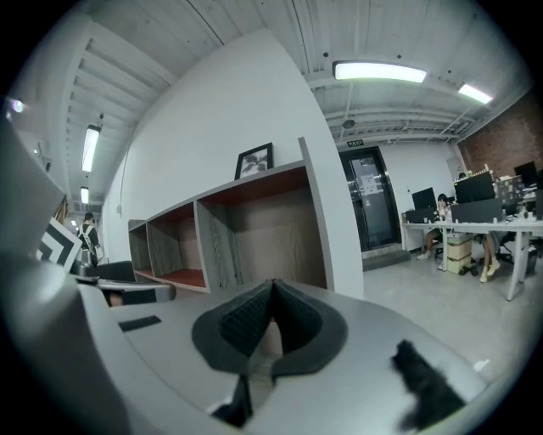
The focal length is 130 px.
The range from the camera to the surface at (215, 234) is 30.7 cm.
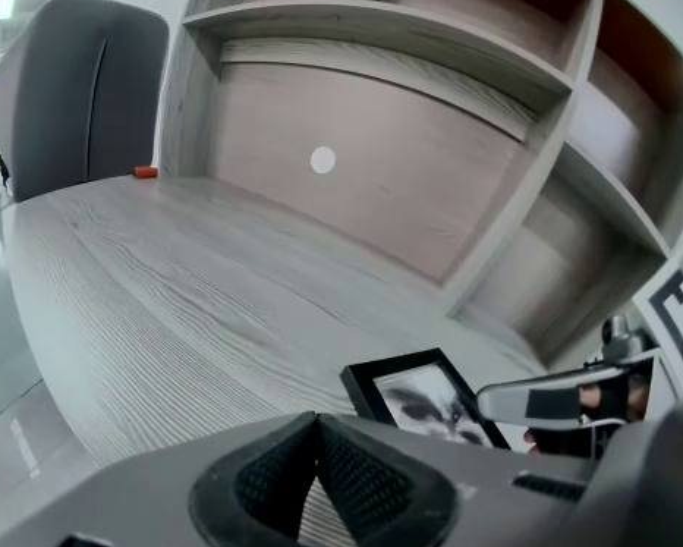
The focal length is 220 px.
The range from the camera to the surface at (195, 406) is 9.3 cm.
